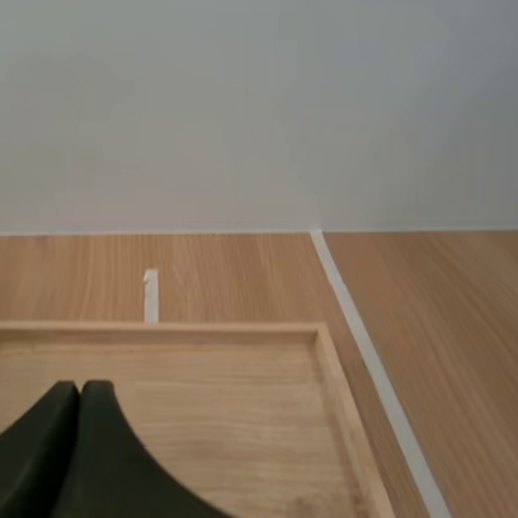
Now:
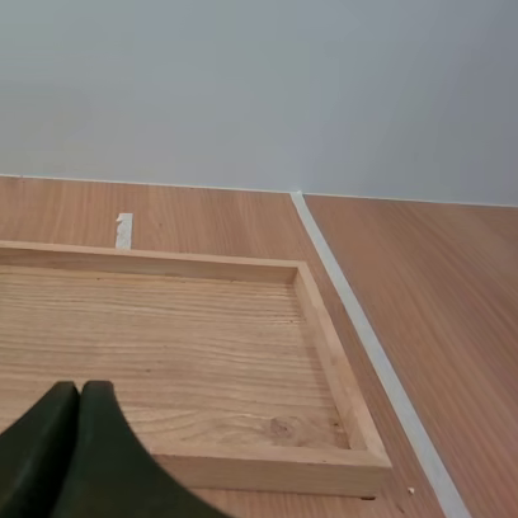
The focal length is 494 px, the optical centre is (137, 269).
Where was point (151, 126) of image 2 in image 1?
[170, 183]
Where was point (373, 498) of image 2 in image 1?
out of view
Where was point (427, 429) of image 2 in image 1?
[445, 498]
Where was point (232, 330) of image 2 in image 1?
[258, 402]
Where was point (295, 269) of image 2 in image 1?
[315, 332]
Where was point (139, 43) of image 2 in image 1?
[153, 112]
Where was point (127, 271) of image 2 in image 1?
[156, 342]
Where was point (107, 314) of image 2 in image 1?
[140, 391]
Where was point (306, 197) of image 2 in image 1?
[326, 235]
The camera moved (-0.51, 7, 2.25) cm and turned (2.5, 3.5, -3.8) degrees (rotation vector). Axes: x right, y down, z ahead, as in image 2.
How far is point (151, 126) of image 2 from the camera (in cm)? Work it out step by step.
Match in image 1: (170, 183)
Lens distortion: small
Without the rotation = (170, 183) rotated by (-2.5, -3.5, 3.8) degrees = (145, 207)
Shift in y = 207 - 126 = 81 px
Pixels from centre = 207 - 269 = -62 px
Depth = (focal length * move down - pixels from centre * move ahead) / shift = (494 * 7 - (-62) * 2.25) / 81 = (3458 - (-139.5)) / 81 = 3597.5 / 81 = 44.4 cm
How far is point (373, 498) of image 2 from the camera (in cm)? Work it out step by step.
Match in image 1: out of view, so can't triangulate
Estimated depth ≈ 23.1 cm
